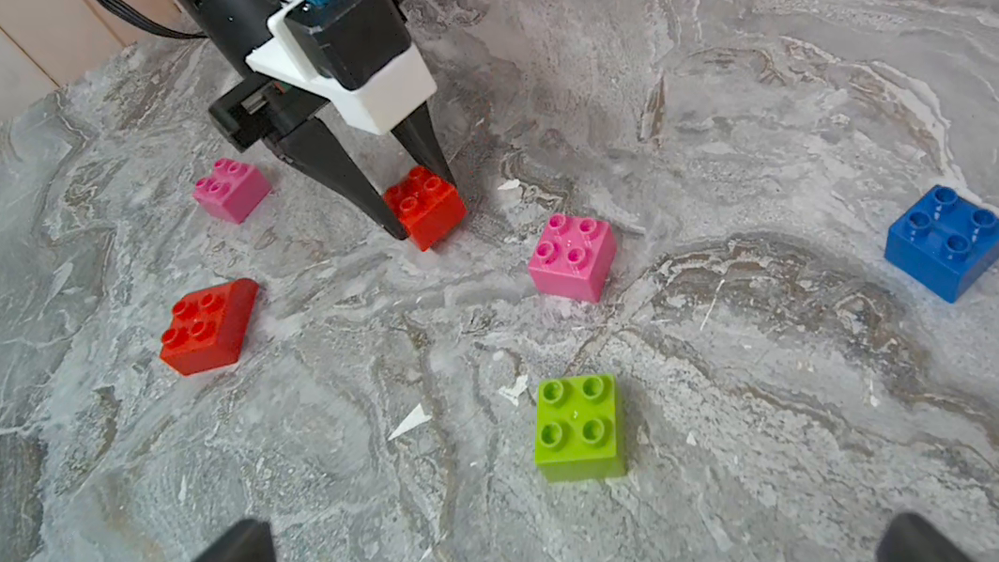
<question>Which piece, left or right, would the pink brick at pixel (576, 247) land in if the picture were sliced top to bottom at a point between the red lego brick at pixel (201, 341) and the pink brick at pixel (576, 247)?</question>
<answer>Right.</answer>
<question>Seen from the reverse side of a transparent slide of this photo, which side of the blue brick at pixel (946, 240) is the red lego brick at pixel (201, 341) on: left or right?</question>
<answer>Right.</answer>
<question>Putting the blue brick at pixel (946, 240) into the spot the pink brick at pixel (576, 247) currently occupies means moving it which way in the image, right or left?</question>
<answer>Left.</answer>
